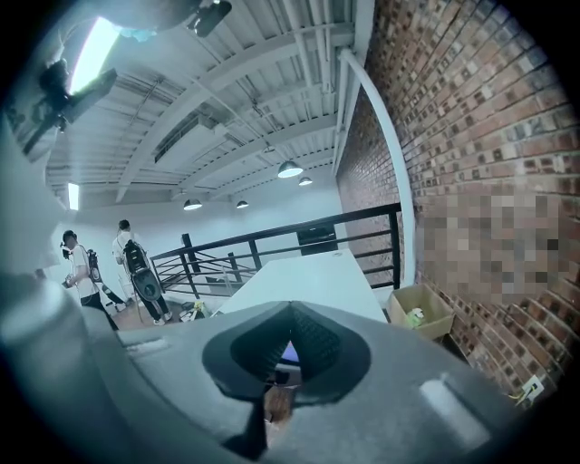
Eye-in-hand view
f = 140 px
(1) How far from the camera would you say pixel x=365, y=174 is? Give it in meters. No need to be exact.
Solution: Around 2.0 meters.
(2) What's the as-the-crow-flies distance from pixel x=206, y=175 to pixel x=326, y=144? Give it in meters. No need to be exact.
Solution: Around 3.7 meters.
(3) In this picture, how far from the camera is pixel x=338, y=271? Give it in meters. No need to be exact.
Solution: Around 0.6 meters.
(4) Range to pixel x=243, y=127? Give it in meters. No need to be exact.
Solution: Around 2.3 meters.
(5) how far is it pixel x=338, y=271 to pixel x=394, y=294
Give it in meters. No need to be exact.
Solution: Around 0.8 meters.
(6) I want the one farther from the camera, pixel x=326, y=144 or pixel x=394, y=294.
Solution: Pixel x=326, y=144.
(7) From pixel x=243, y=127, how far is pixel x=365, y=174? Give it in meters. No need to be exact.
Solution: Around 2.5 meters.
(8) How far does the camera sit from pixel x=206, y=175? Give it in meters. No need to be exact.
Solution: Around 3.3 meters.
